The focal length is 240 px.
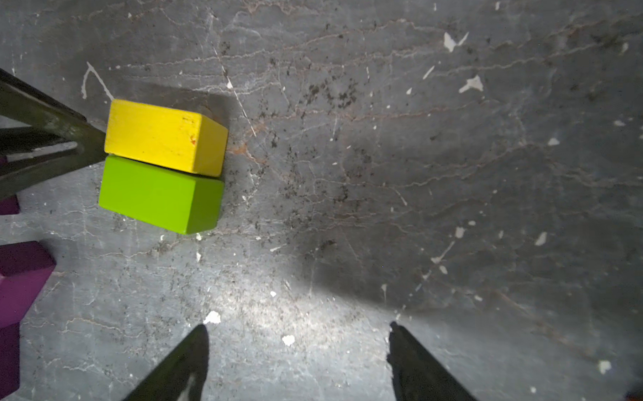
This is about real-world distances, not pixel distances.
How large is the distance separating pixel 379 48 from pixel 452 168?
74 millimetres

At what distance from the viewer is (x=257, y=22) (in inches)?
5.72

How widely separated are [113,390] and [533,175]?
292 mm

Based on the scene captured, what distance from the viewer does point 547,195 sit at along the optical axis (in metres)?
0.128

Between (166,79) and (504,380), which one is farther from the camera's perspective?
(166,79)

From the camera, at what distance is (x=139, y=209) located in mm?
123

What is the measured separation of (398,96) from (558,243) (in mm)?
105

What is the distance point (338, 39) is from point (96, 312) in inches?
9.40

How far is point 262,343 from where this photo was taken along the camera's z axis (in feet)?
0.479

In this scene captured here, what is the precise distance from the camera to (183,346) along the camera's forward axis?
0.076 metres

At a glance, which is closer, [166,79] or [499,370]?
[499,370]

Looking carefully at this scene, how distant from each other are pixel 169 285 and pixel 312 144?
0.129 m

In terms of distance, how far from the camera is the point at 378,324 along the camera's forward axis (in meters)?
0.138

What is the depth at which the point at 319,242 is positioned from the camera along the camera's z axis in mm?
142

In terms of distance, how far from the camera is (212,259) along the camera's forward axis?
0.150 meters

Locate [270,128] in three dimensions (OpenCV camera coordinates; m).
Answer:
(-0.032, -0.041, 0.144)

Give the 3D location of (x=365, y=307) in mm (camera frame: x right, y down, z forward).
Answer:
(24, 57, 139)

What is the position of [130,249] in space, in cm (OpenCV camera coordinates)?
(-13.4, 3.2, 15.7)

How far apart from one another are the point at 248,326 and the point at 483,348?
0.131 meters

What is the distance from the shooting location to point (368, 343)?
5.46 inches
